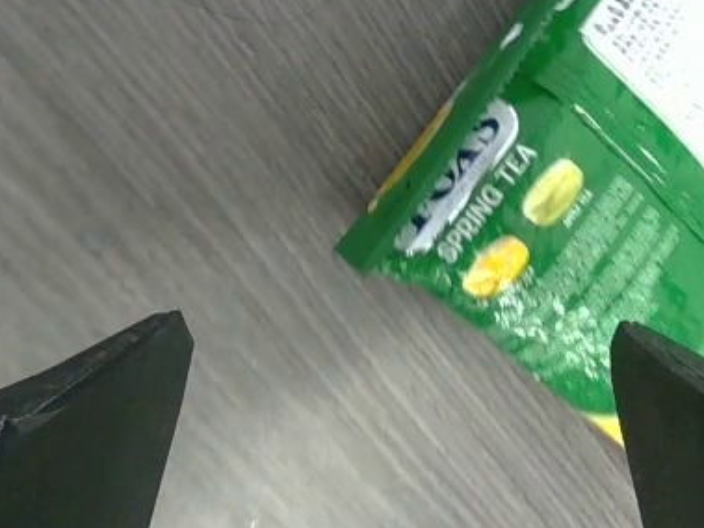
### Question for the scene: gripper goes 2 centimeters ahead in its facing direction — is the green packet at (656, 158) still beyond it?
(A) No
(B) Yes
B

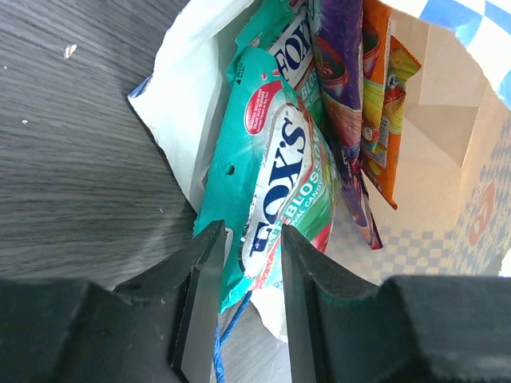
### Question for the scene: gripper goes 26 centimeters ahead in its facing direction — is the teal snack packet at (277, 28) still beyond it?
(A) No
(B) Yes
A

